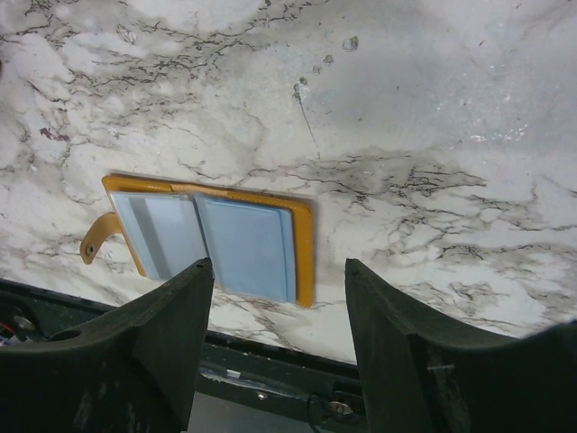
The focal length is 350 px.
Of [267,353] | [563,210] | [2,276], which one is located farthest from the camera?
[2,276]

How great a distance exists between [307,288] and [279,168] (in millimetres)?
101

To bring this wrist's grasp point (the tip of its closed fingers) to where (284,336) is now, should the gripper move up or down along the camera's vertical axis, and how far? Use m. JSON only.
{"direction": "down", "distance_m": 0.092}

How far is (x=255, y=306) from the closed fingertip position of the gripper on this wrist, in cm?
17.8

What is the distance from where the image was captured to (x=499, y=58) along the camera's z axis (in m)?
0.152

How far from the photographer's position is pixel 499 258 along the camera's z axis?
0.703 feet

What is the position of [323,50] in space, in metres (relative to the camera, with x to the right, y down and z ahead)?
(0.015, -0.081, 0.169)

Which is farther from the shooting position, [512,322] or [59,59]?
[512,322]

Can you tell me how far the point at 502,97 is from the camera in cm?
16.1

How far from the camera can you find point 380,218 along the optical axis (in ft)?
0.723

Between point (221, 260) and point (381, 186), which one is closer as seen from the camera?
point (381, 186)

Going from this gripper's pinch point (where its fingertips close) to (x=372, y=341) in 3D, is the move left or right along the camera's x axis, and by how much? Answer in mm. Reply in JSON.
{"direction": "right", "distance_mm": 28}

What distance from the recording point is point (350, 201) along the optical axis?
0.219m

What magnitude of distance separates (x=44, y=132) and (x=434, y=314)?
28.7 cm

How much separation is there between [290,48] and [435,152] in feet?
0.300

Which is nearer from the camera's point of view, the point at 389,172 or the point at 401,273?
the point at 389,172

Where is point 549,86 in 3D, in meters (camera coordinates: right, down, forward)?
(0.113, -0.058, 0.153)

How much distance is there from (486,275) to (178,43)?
0.229 meters

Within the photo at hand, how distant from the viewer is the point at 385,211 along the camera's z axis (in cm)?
21.6

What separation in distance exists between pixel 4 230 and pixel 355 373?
1.251 feet

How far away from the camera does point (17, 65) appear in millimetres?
225

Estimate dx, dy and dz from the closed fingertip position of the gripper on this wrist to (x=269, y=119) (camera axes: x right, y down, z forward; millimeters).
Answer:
(-7, -76, 51)

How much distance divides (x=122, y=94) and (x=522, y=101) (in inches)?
8.61

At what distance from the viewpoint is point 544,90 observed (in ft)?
0.506

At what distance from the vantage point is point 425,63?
16.1 cm

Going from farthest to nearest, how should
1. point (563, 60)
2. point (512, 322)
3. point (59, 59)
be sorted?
1. point (512, 322)
2. point (59, 59)
3. point (563, 60)

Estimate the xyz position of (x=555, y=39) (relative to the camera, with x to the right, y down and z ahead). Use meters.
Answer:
(0.108, -0.073, 0.142)
